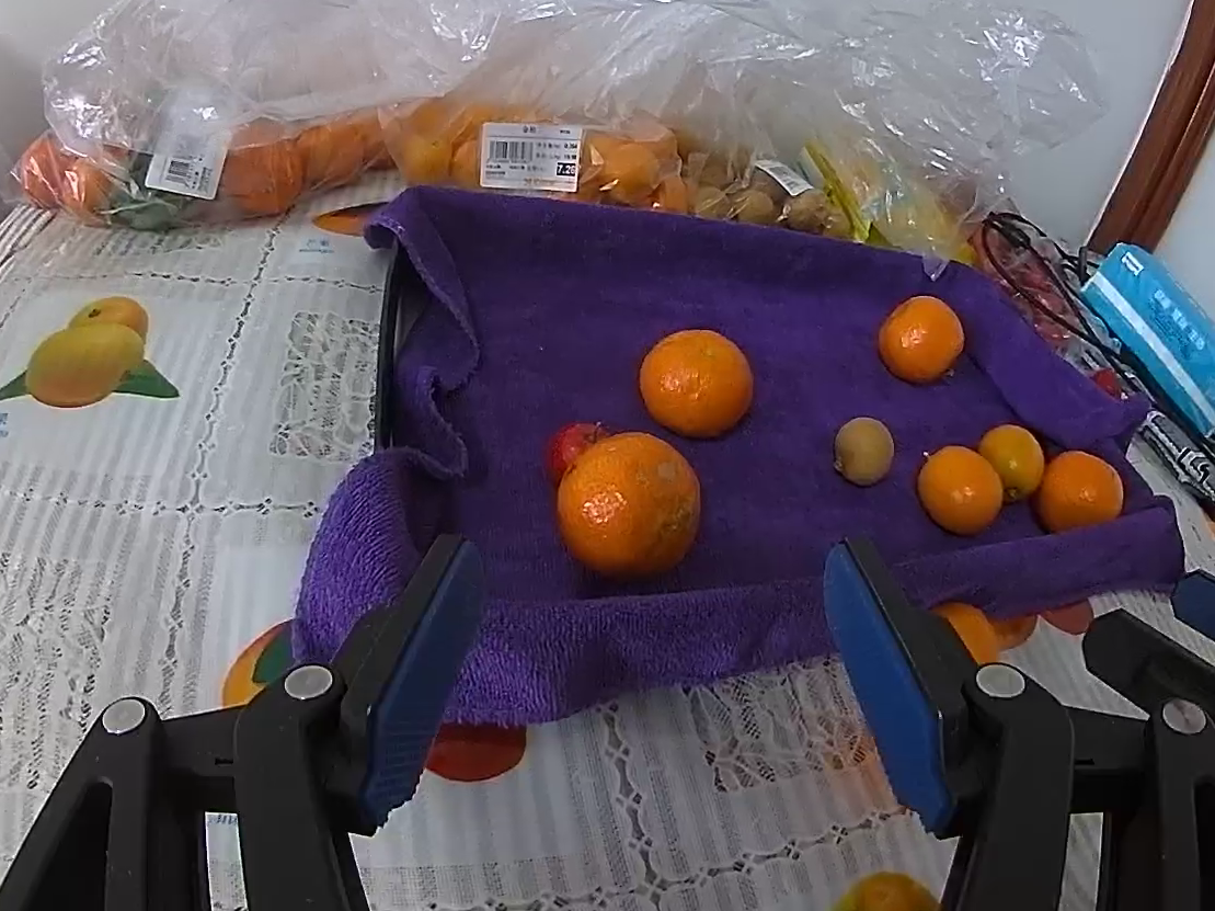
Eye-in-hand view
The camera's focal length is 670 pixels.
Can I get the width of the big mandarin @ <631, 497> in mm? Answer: 40 millimetres.
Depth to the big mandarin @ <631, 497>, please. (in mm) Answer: 176 millimetres.
